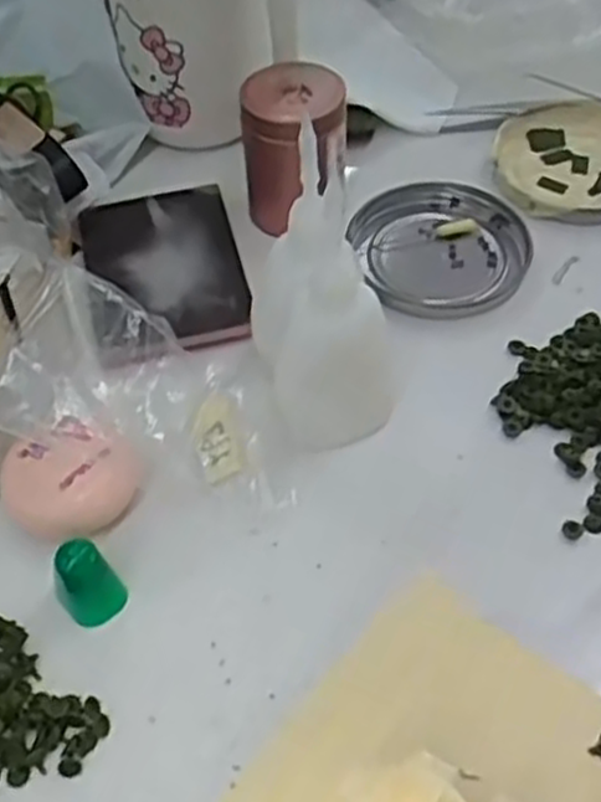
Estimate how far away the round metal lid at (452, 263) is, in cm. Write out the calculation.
Endpoints: (348, 240), (532, 240)
True size ≈ 8.2 cm
Size in the image = 532 - 348 = 184 px
Focal length ≈ 920 px
Distance from the camera = focal length · true size / size in the image = 920 · 8.2 / 184 = 41.0 cm
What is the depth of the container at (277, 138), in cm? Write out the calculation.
Endpoints: (273, 64), (284, 233)
True size ≈ 7.6 cm
Size in the image = √((284 - 273)² + (233 - 64)²) = 169 px
Distance from the camera = focal length · true size / size in the image = 920 · 7.6 / 169 = 41.4 cm
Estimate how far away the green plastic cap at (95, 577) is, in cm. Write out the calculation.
Endpoints: (57, 548), (111, 619)
True size ≈ 3.0 cm
Size in the image = √((111 - 57)² + (619 - 548)²) = 89 px
Distance from the camera = focal length · true size / size in the image = 920 · 3.0 / 89 = 31.0 cm
